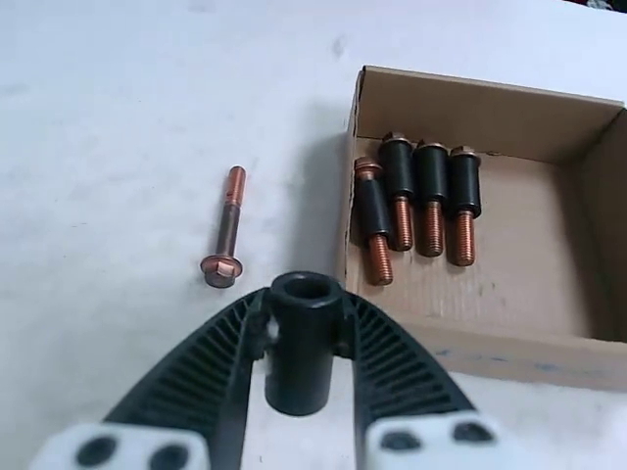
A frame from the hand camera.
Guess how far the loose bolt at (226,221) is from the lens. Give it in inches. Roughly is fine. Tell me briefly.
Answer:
Roughly 9 inches from the viewpoint.
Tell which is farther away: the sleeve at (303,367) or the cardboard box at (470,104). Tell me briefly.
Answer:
It would be the cardboard box.
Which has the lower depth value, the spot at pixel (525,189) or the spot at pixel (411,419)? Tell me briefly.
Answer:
The spot at pixel (411,419) sits closer.
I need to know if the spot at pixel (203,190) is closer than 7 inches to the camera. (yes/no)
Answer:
No.
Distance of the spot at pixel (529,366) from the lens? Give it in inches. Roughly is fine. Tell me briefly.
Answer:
I'd estimate 7 inches.
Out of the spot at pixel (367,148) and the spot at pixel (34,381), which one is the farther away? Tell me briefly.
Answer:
It would be the spot at pixel (367,148).
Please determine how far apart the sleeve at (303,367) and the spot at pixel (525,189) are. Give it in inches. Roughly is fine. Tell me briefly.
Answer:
Around 8 inches.
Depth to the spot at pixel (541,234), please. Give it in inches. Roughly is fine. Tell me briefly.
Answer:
It's 10 inches away.
